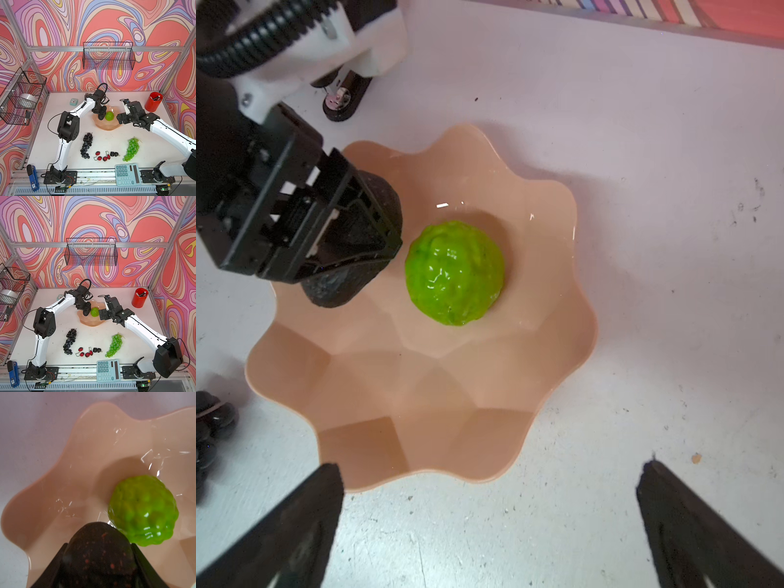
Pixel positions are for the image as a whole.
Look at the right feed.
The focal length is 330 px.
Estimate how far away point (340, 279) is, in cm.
22.4
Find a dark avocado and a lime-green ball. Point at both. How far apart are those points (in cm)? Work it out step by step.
Dark avocado: pixel (334, 290), depth ≈ 22.7 cm
Lime-green ball: pixel (455, 272), depth ≈ 22.2 cm
Offset in the image plane ≈ 8.4 cm
Depth offset = 22.7 - 22.2 = 0.5 cm
Straight-line distance = √(offset in the image plane² + depth offset²) = √(8.4² + 0.5²) = 8.4 cm
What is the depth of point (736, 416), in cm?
24.7
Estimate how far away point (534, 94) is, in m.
0.347
